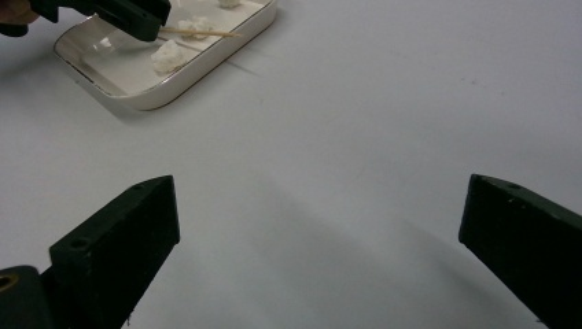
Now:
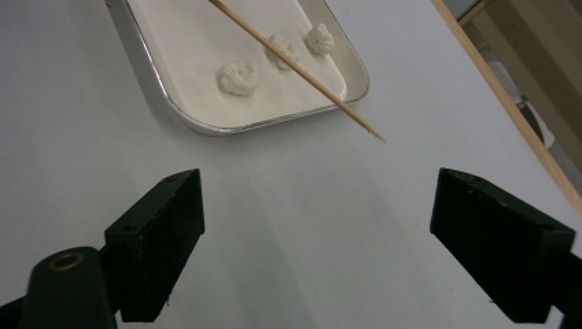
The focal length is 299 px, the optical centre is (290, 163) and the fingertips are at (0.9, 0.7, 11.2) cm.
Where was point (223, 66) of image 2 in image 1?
[151, 59]
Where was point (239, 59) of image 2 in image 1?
[160, 47]
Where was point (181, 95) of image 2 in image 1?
[121, 86]
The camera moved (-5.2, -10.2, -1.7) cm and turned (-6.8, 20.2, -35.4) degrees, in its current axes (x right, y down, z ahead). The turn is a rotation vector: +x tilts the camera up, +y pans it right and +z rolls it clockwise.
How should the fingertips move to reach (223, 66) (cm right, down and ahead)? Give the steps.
In image 1: (151, 59)
Lens distortion: small
With the camera's turn undone = (151, 59) rotated by (6.8, -20.2, 35.4) degrees = (120, -129)
Disparity in y = -129 − 66 = -195 px
Pixels from centre = -129 − 163 = -292 px
Depth = (focal length × move down − pixels from centre × move ahead) ÷ disparity = (299 × (-10.2) − (-292) × (-1.7)) ÷ (-195) = (-3049.8 − 496.4) ÷ (-195) = -3546.2 ÷ (-195) = 18.2 cm
Right of the camera = (x − centre x) × depth ÷ focal length = (223 − 290) × 18.2 ÷ 299 = -4.1 cm
Down from the camera = (y − centre y) × depth ÷ focal length = (66 − 163) × 18.2 ÷ 299 = -5.9 cm
From the fingertips = (right, down, depth) − fingertips = (-4.1, -5.9, 18.2) − (0.9, 0.7, 11.2) = (-5.0, -6.6, 7.0) cm
Between the fingers? no
